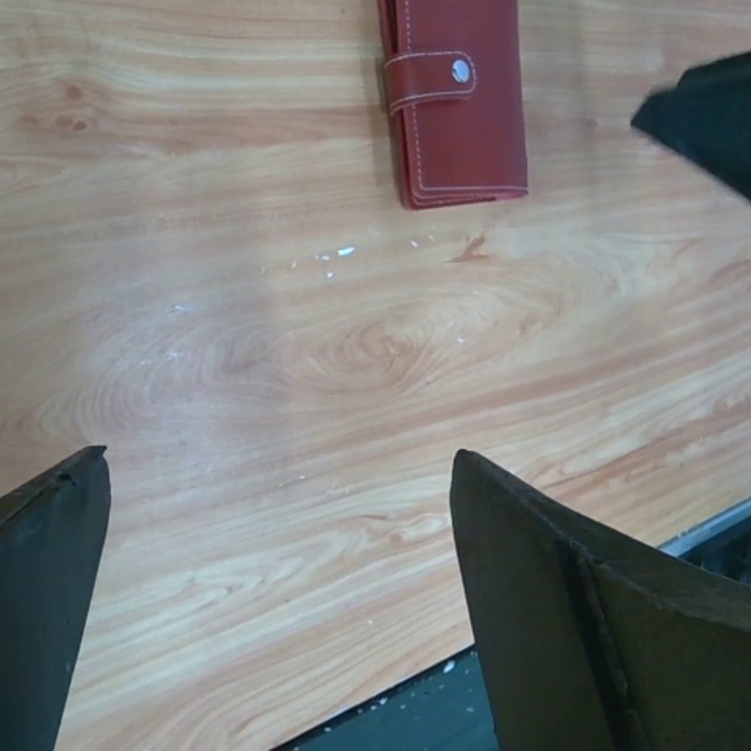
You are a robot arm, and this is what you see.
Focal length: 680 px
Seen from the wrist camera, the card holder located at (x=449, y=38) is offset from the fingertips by 7.2 cm right.
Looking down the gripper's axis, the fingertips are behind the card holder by 21.7 cm.
